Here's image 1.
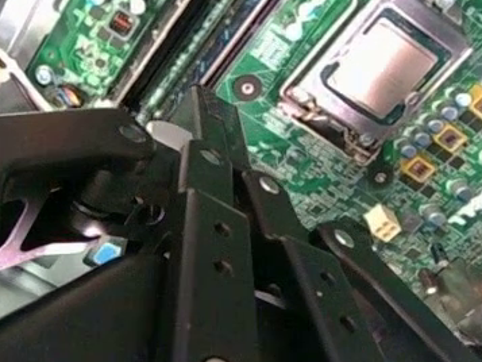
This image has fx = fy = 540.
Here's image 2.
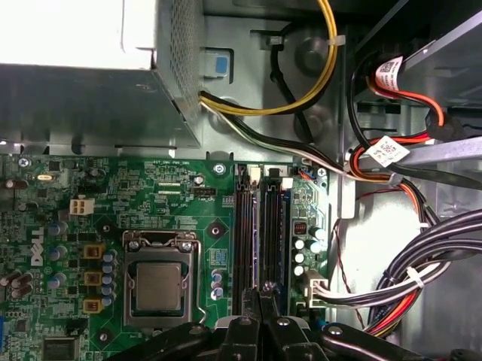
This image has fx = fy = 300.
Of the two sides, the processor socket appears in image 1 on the right.
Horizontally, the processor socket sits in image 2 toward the left.
